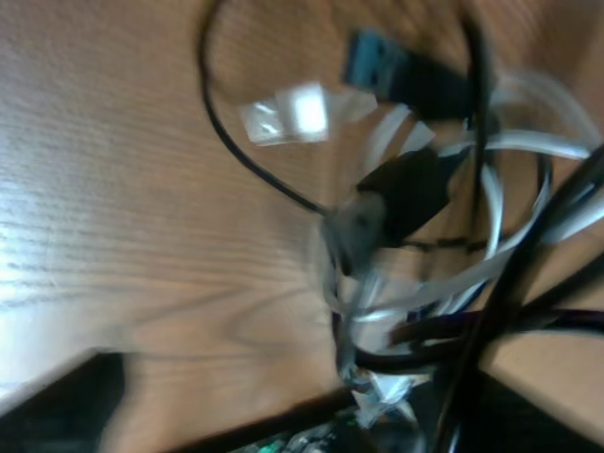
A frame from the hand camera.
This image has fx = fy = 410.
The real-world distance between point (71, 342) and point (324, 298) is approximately 223 millimeters.
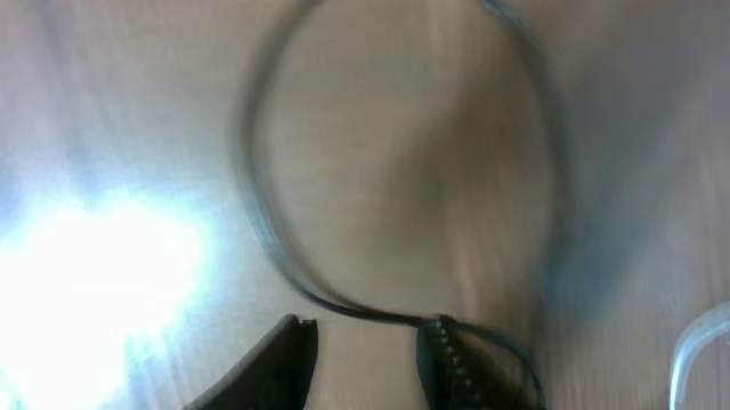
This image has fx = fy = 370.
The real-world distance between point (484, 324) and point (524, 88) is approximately 150 millimeters.
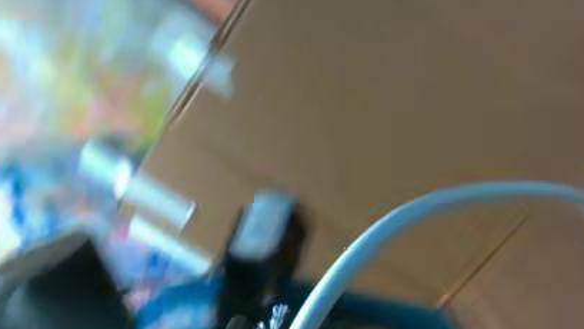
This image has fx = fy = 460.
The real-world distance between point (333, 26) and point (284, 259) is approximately 561 millimeters.
